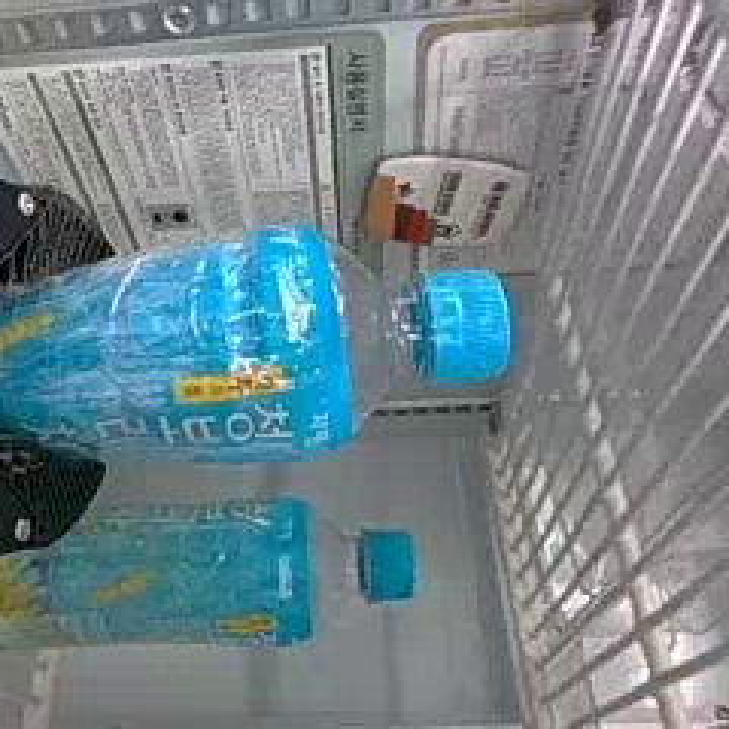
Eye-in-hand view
### Loading items starting from the right side of the image, is the blue bottle at (235, 572) loaded before or after the blue cap at (387, 542)?
after

### If someone blew on the blue bottle at (235, 572) from the side facing away from the middle of the photo, which way would it drift in the image, left or right?
right

